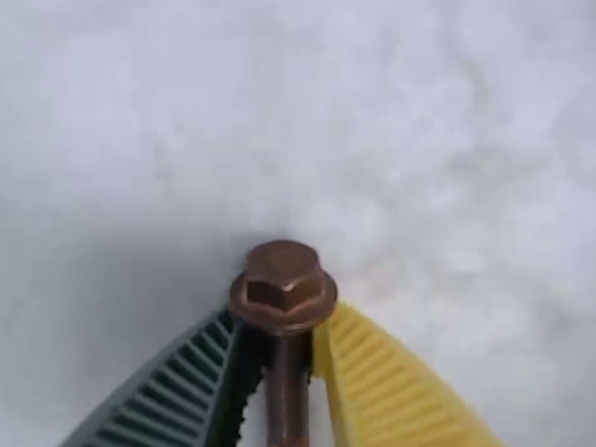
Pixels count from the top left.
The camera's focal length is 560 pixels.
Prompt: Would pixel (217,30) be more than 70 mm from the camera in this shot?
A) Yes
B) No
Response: A) Yes

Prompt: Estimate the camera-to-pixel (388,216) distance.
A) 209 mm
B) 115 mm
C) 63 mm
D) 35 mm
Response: B) 115 mm

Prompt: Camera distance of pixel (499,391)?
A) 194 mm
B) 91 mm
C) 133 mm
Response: C) 133 mm

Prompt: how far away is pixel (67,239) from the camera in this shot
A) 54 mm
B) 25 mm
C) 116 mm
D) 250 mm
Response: C) 116 mm

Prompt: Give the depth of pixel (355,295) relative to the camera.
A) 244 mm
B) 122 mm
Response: B) 122 mm

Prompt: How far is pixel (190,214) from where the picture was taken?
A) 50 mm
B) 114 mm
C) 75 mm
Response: B) 114 mm

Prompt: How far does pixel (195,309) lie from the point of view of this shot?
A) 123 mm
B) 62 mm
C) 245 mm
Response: A) 123 mm

